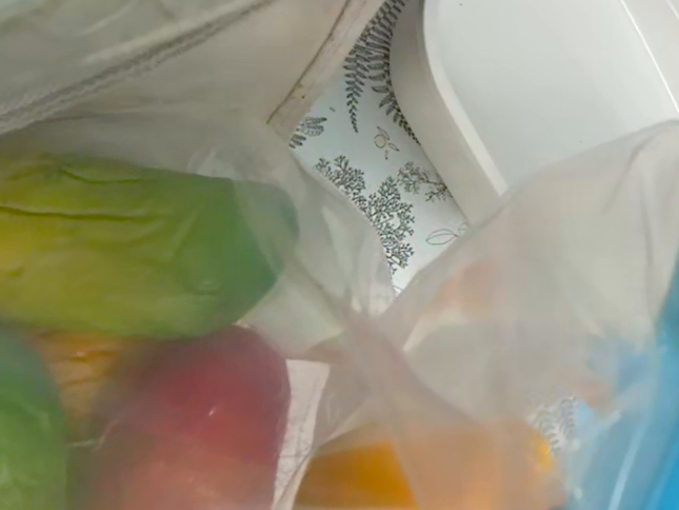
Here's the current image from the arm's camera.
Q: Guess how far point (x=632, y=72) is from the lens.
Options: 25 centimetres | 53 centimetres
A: 53 centimetres
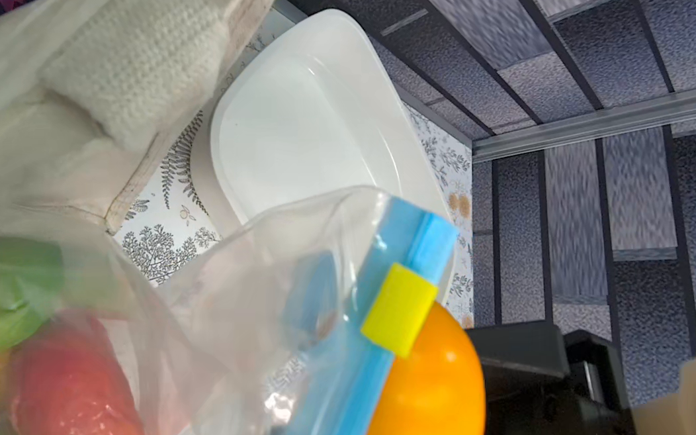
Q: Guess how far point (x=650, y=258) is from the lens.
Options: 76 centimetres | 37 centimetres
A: 76 centimetres
